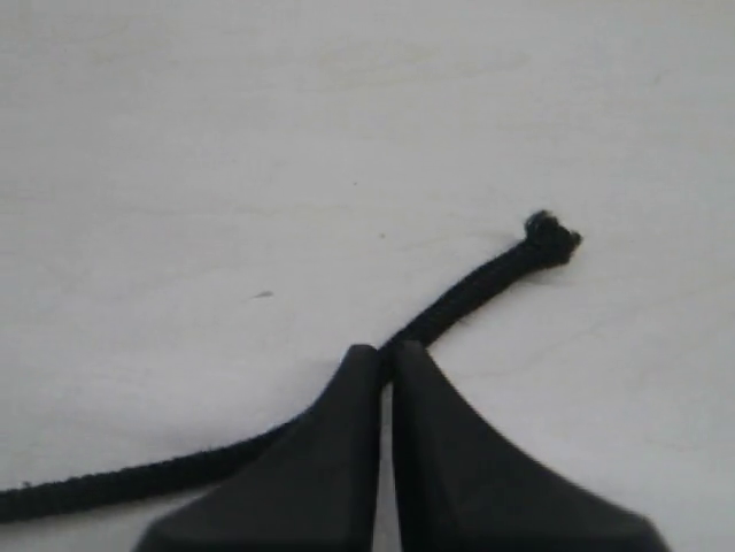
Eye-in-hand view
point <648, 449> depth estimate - 13.8cm
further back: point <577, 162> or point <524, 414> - point <577, 162>
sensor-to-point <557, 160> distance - 16.5cm
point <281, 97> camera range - 16.6cm
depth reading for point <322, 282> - 14.7cm
